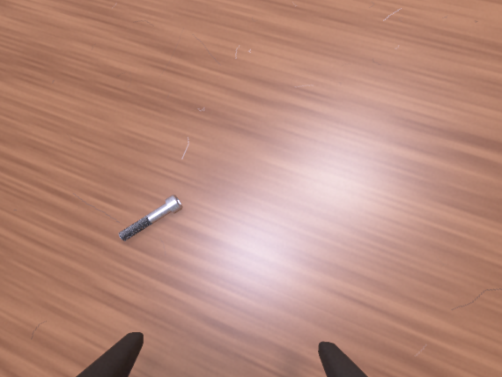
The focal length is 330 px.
Question: how far from the bolt at (151, 218) are the gripper tips right now
(A) 13.8 centimetres
(B) 8.3 centimetres
Answer: (B)

Question: how far from the point at (307, 25) are the gripper tips right now
(A) 17.4 centimetres
(B) 65.3 centimetres
(C) 33.8 centimetres
(D) 9.0 centimetres
Answer: (A)

Question: how far from the point at (498, 201) are the gripper tips right now
(A) 14.6 centimetres
(B) 3.6 centimetres
(C) 5.8 centimetres
(D) 9.2 centimetres
Answer: (A)

